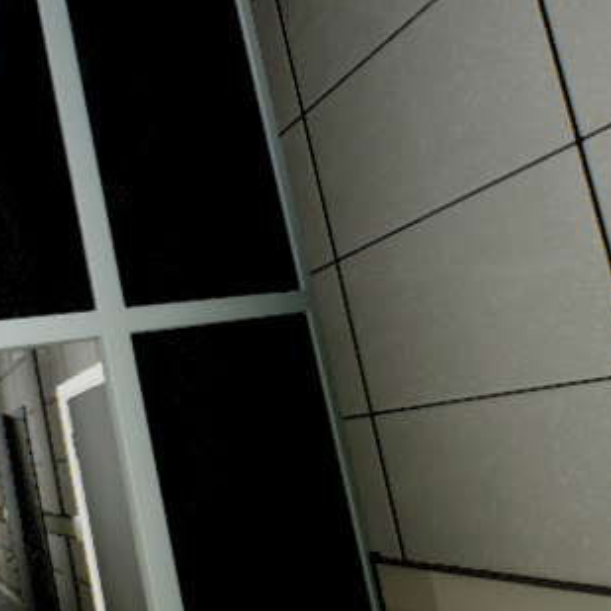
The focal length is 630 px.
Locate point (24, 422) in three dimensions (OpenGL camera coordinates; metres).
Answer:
(-2.69, -1.13, -5.79)

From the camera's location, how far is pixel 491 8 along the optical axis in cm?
151

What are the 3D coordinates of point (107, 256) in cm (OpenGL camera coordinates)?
(-55, 13, -172)

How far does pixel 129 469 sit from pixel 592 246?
1.21 meters

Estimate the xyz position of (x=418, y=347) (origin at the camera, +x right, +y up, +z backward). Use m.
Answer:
(0.30, -0.12, -1.77)

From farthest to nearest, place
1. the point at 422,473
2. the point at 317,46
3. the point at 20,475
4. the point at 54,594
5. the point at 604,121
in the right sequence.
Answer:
the point at 54,594 → the point at 20,475 → the point at 317,46 → the point at 422,473 → the point at 604,121

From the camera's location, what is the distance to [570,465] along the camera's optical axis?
1.43 metres

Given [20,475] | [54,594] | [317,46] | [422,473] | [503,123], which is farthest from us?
[54,594]

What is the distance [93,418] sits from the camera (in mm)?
4112

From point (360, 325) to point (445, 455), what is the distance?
46 cm

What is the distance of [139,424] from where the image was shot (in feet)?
5.43

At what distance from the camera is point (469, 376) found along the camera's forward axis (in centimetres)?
163

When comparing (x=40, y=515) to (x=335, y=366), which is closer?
(x=335, y=366)

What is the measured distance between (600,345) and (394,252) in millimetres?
619

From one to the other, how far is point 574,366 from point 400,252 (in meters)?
0.57

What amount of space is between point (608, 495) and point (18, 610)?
24.6 ft

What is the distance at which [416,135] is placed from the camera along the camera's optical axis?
67.4 inches

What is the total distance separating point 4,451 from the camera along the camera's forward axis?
449 cm

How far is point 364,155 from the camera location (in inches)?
73.6

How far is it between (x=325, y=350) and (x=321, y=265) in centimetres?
28

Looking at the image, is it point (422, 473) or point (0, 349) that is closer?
point (0, 349)

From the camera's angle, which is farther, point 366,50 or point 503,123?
point 366,50

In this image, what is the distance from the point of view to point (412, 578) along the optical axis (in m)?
1.79
